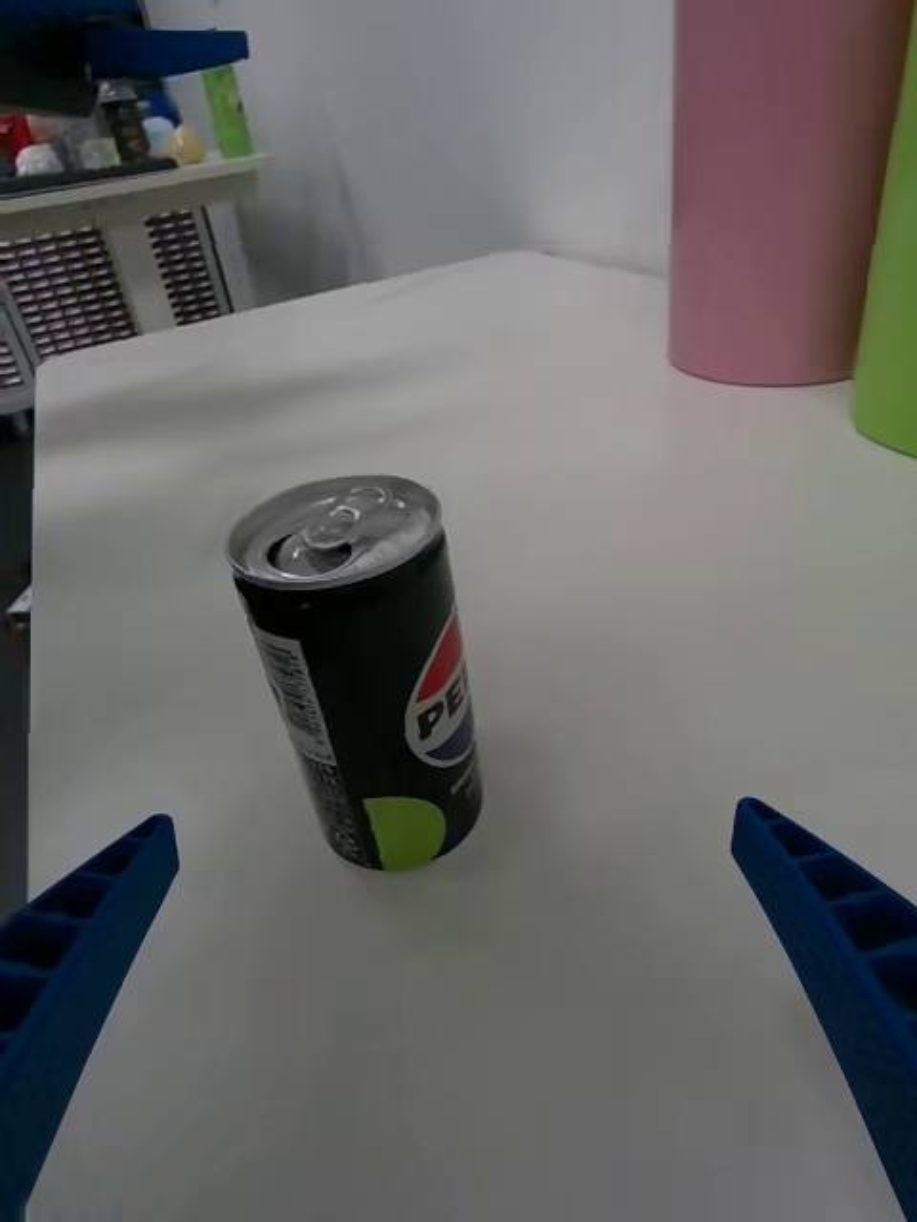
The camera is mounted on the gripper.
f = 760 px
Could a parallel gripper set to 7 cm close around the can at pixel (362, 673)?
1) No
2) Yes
2) Yes
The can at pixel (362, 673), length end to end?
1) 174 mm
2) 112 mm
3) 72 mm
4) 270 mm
2) 112 mm
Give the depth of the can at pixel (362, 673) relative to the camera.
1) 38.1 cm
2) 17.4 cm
2) 17.4 cm
